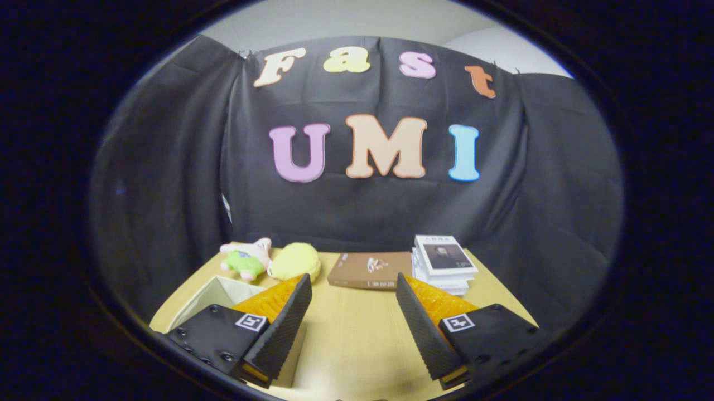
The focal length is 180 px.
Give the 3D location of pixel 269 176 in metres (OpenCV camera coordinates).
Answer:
(-0.449, -0.176, 0.799)

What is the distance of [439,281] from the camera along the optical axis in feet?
1.445

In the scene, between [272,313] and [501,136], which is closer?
[272,313]

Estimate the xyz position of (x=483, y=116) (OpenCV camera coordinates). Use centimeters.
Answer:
(63.7, -54.9, 68.3)

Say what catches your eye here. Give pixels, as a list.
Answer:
- open storage box [215,295]

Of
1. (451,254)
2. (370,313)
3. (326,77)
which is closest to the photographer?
(370,313)

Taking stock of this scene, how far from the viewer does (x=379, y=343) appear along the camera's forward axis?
11.94 inches

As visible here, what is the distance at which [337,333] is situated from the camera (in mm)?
332

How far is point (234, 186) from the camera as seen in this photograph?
0.786 m

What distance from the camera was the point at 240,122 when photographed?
27.28 inches

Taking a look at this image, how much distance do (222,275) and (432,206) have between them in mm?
976

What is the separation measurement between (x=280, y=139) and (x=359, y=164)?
40.4 cm

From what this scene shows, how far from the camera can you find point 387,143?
761 mm

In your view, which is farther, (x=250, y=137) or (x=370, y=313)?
(x=250, y=137)

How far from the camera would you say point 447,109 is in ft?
2.290

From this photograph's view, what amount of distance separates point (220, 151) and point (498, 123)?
1513 millimetres

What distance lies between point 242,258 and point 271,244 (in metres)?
0.452

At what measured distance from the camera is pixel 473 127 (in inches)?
27.91
